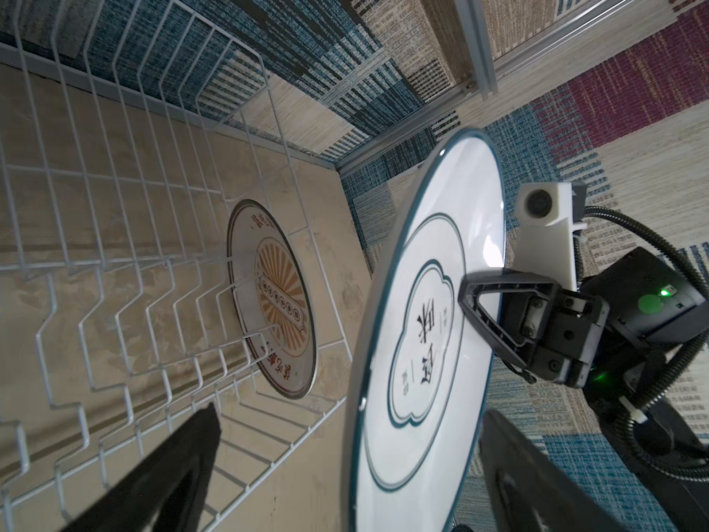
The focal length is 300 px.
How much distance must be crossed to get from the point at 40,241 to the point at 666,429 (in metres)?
0.544

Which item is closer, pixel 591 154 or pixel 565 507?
pixel 565 507

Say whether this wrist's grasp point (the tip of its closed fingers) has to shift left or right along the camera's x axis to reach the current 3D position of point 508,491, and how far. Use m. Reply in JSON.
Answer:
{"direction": "right", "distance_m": 0.046}

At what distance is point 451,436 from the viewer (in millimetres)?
197

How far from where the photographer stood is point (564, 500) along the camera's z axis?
0.217ft

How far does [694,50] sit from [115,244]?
0.870 m

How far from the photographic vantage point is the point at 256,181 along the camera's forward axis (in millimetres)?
497

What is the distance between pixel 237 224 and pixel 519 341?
0.291 metres

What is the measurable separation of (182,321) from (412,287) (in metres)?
0.302

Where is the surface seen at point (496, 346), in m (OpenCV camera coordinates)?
(0.103, 0.055, 0.220)

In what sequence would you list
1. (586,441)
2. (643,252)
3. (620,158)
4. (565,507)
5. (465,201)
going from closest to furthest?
(565,507), (465,201), (643,252), (620,158), (586,441)

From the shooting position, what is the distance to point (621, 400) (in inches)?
10.19

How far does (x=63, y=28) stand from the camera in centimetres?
28.7

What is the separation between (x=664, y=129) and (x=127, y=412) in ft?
2.763

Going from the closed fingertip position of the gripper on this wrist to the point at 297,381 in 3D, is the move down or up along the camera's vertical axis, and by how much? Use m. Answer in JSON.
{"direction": "down", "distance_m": 0.061}

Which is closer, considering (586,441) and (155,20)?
(155,20)

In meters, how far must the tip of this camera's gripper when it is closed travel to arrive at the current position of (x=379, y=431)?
0.022

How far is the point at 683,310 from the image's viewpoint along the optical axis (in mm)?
243

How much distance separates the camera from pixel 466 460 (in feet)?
0.698

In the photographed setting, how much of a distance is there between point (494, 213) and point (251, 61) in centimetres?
40.3

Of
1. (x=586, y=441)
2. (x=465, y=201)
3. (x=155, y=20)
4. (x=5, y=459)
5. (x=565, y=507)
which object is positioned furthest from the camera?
(x=586, y=441)

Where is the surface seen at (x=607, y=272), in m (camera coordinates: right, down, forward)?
(0.226, 0.005, 0.271)

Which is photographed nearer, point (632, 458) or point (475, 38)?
point (632, 458)

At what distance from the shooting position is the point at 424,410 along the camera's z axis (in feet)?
0.536

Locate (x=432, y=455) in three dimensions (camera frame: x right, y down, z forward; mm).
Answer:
(45, 102, 175)

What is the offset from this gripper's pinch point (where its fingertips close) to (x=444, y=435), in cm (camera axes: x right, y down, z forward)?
(5.9, 5.0, 9.3)

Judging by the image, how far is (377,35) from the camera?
1.477 ft
